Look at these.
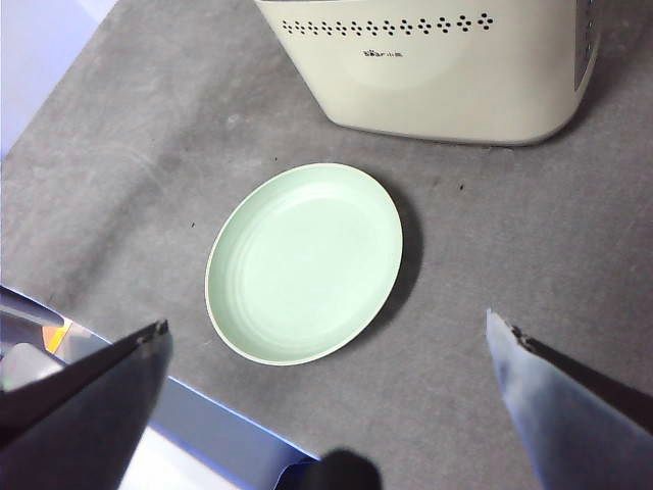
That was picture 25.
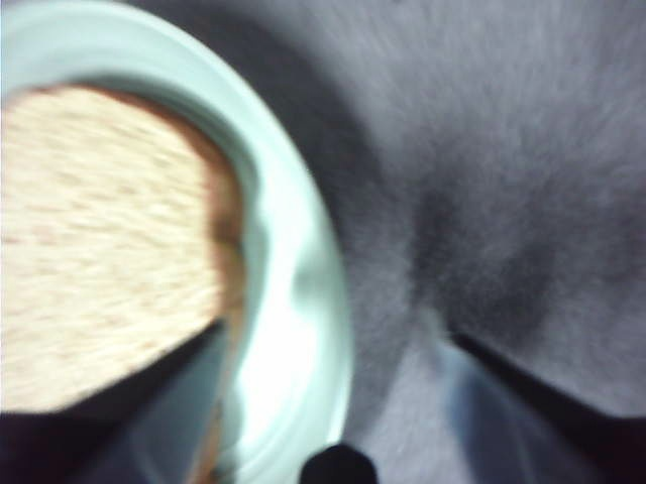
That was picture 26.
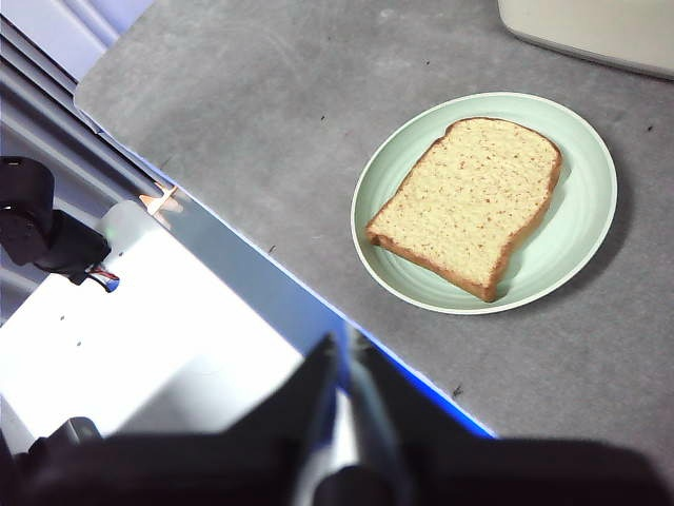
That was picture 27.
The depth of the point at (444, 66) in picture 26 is 12.7 centimeters.
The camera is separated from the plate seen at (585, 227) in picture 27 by 34.0 centimeters.
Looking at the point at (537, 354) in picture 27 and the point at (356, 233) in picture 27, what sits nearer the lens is the point at (537, 354) in picture 27.
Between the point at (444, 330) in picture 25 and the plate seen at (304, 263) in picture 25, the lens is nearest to the point at (444, 330) in picture 25.
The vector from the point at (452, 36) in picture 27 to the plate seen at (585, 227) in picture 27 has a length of 25.3 centimeters.
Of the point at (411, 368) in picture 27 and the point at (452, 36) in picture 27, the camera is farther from the point at (452, 36) in picture 27.
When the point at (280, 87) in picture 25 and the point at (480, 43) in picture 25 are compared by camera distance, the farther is the point at (280, 87) in picture 25.
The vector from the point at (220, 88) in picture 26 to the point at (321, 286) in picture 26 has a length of 6.8 centimeters.
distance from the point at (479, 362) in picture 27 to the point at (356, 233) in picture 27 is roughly 14.0 centimeters
